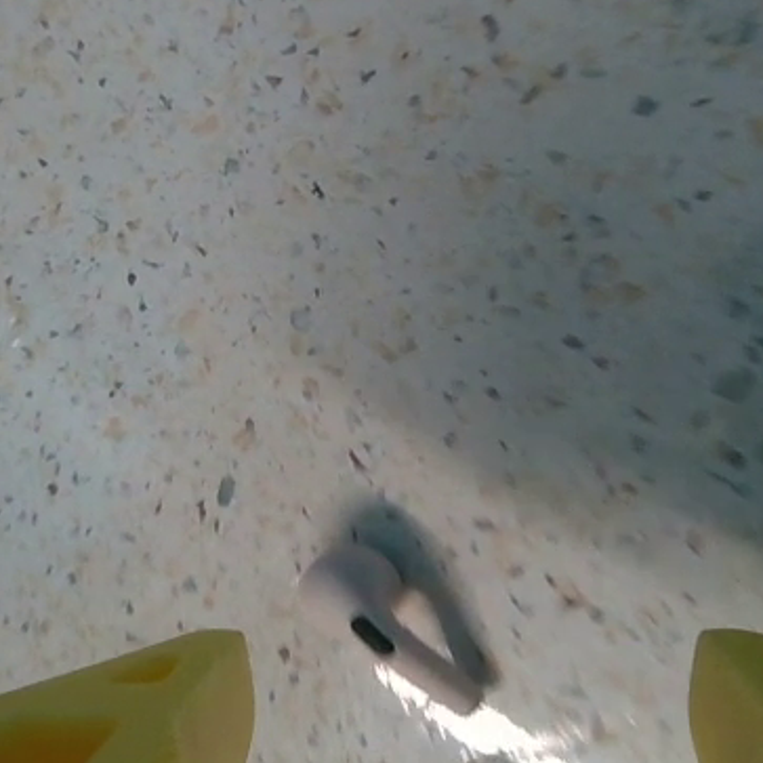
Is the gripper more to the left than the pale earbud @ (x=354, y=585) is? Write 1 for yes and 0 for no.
0

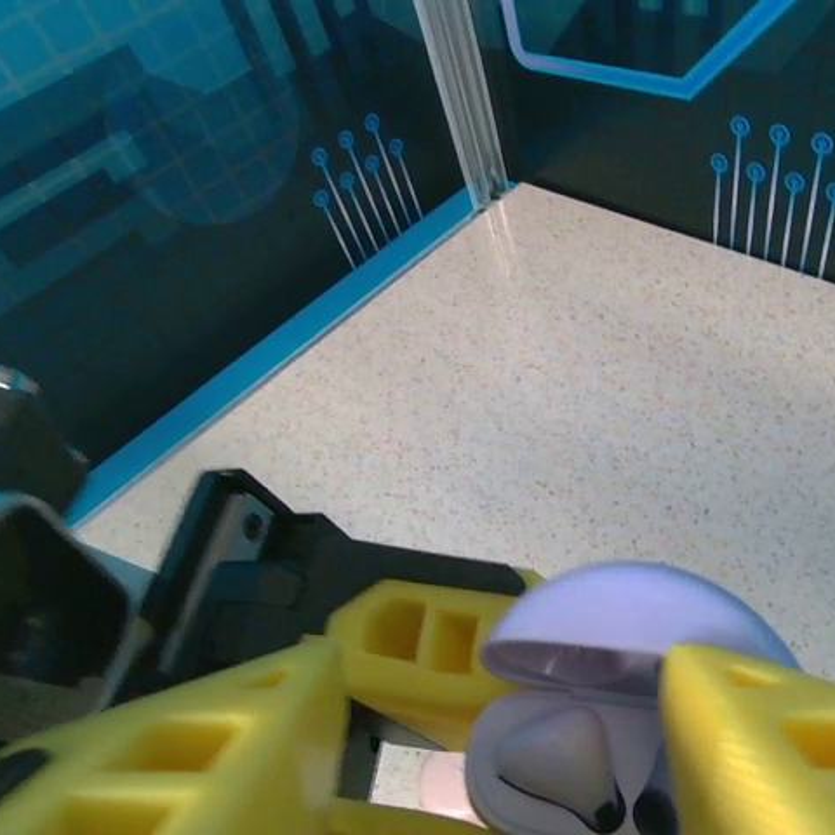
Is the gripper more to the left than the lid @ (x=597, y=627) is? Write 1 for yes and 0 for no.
1

